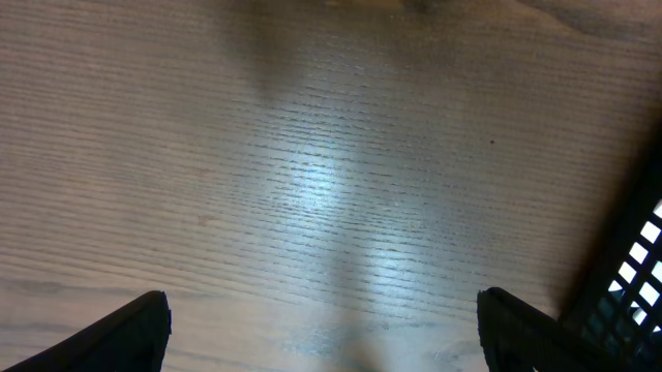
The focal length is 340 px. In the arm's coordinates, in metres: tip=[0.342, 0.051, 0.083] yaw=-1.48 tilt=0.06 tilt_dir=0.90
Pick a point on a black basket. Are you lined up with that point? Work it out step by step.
Black basket: at (614, 314)
Going straight down, the gripper lands at: (338, 177)
Offset right in the picture: about 0.154 m
Offset up in the picture: about -0.068 m
Picture right, in the arm's axes = (cos(yaw), sin(yaw)) = (cos(-1.48), sin(-1.48)) = (0.091, -0.996)
Picture up, in the arm's axes = (-sin(yaw), cos(yaw)) = (0.996, 0.091)
Move = offset right * picture right + offset up * picture up = 0.154 * (0.091, -0.996) + (-0.068) * (0.996, 0.091) = (-0.054, -0.160) m
New position = tip + move = (0.342, 0.051) + (-0.054, -0.160) = (0.288, -0.109) m
Distance to move = sqrt((-0.054)^2 + (-0.160)^2) = 0.169 m
Lined up (within 0.02 m)? 0.169 >= 0.02, so no
